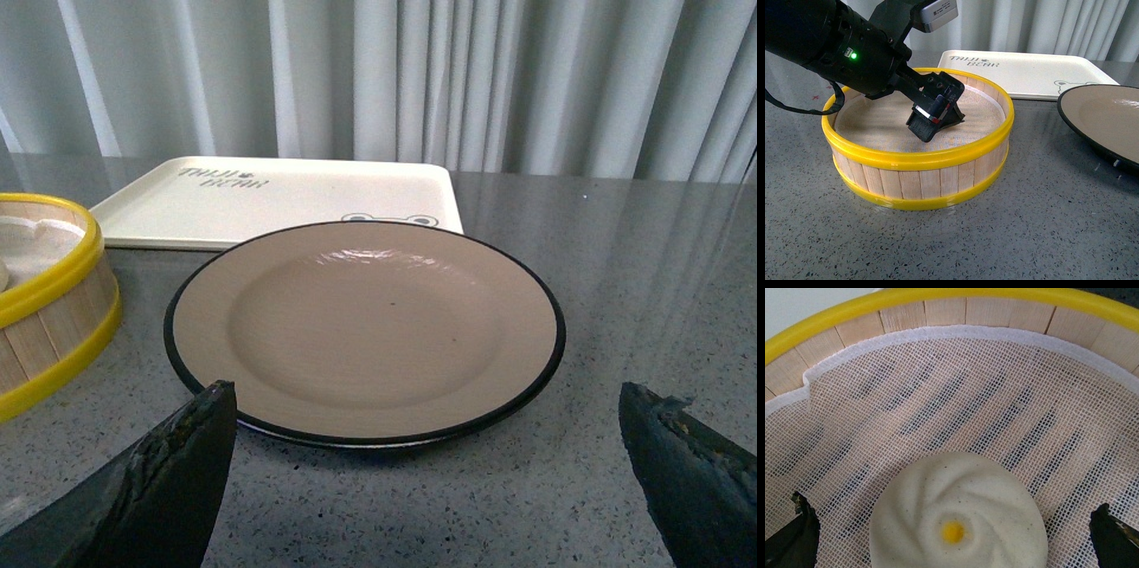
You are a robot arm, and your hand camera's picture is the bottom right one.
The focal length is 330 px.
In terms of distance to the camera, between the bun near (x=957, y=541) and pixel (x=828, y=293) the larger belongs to pixel (x=828, y=293).
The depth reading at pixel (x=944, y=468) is 100 millimeters.
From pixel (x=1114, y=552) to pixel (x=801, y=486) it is 109 millimeters.
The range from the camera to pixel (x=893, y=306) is 121 millimeters.
